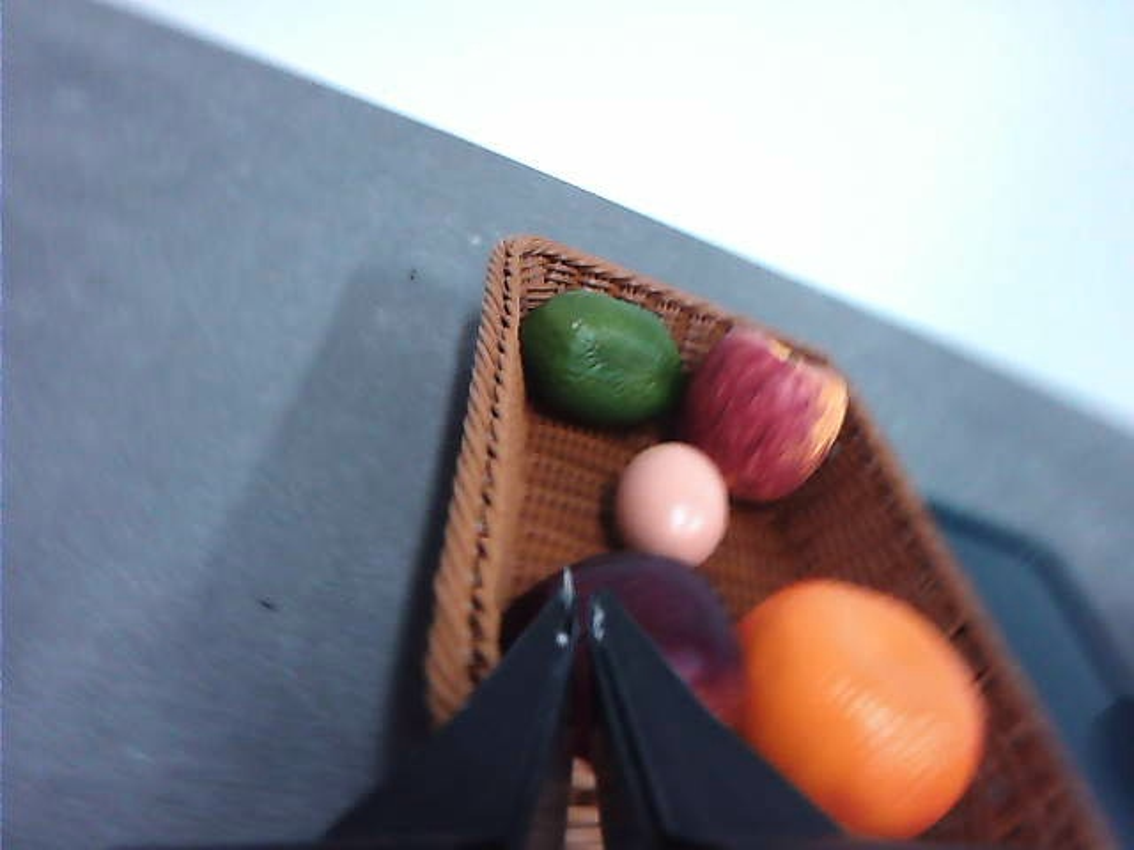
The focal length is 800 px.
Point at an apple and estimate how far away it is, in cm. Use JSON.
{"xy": [764, 413], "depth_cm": 34.3}
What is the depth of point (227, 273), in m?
0.374
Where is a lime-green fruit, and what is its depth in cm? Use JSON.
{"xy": [601, 355], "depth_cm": 34.7}
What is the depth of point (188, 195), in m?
0.414
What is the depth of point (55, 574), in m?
0.222
